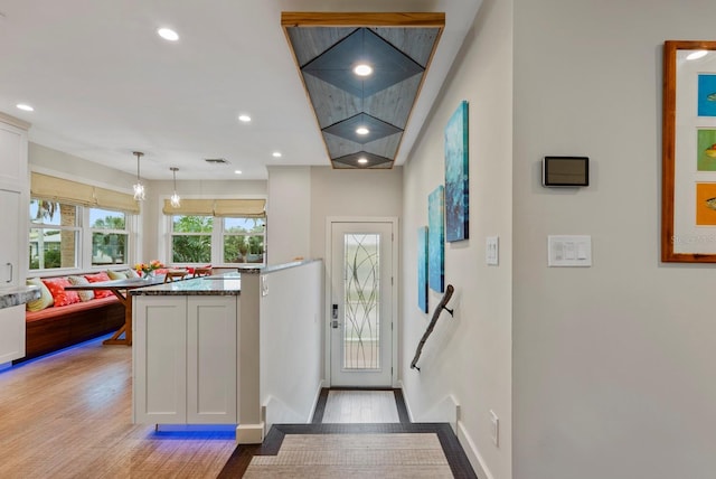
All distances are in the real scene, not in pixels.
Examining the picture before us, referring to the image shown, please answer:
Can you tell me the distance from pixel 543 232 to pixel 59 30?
291 centimetres

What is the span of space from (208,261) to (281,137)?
157 inches

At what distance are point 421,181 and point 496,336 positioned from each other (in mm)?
2284

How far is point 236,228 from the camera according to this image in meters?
7.02

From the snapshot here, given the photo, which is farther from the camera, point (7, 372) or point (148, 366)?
point (7, 372)

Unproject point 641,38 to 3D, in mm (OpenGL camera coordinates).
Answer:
(1141, 808, -1431)

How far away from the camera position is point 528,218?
1.43 metres

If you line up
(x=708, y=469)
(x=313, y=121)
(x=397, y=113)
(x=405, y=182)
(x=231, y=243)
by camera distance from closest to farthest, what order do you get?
(x=708, y=469) → (x=397, y=113) → (x=313, y=121) → (x=405, y=182) → (x=231, y=243)

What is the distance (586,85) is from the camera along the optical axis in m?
1.43

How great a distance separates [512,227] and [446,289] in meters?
1.03

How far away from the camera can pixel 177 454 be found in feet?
7.02

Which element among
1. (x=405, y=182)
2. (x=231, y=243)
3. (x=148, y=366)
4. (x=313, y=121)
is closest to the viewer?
(x=148, y=366)

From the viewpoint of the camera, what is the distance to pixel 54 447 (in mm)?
2297

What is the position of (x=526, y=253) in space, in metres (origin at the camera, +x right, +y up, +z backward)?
(0.68, -0.06, -1.43)

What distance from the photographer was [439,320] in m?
2.66

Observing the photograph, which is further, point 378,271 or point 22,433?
point 378,271

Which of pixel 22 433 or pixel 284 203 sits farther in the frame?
pixel 284 203

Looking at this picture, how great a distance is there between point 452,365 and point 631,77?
5.89 ft

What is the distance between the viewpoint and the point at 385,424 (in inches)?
93.9

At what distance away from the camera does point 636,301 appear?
1417mm

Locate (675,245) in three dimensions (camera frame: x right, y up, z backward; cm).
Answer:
(127, -2, -142)

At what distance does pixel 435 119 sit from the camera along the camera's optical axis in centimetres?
297

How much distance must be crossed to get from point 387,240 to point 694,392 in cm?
380
